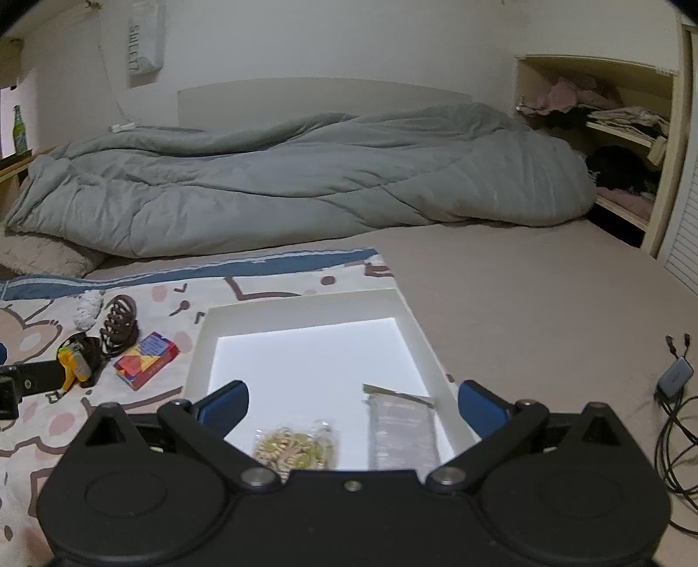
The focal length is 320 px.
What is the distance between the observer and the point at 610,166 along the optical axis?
2.949 ft

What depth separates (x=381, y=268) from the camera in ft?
1.852

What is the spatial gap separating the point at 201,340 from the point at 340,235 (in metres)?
0.444

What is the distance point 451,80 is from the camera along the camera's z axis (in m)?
1.069

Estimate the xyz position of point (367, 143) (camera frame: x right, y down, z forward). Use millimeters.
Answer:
(35, -481, 898)

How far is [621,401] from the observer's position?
338mm

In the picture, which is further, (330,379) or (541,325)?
(541,325)

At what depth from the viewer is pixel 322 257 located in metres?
0.629

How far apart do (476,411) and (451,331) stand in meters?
0.380

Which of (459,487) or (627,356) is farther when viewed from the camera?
(627,356)

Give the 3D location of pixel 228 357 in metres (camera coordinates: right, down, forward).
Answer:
(-0.170, 0.073, 0.406)

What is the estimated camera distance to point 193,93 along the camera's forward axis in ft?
2.945

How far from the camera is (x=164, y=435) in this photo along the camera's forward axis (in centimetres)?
7.5

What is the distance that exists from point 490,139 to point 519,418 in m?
1.111

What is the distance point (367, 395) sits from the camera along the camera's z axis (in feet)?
1.194

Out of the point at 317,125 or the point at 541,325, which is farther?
the point at 317,125

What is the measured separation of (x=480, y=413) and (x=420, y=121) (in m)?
1.072

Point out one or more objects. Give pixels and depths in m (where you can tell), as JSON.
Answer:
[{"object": "clear packet", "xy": [402, 430]}, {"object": "adapter", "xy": [674, 380]}, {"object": "white cloth roll", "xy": [87, 310], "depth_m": 0.433}, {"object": "colourful card box", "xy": [146, 360], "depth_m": 0.374}, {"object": "yellow toy", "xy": [72, 369]}, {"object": "white tray", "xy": [419, 332], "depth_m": 0.384}]
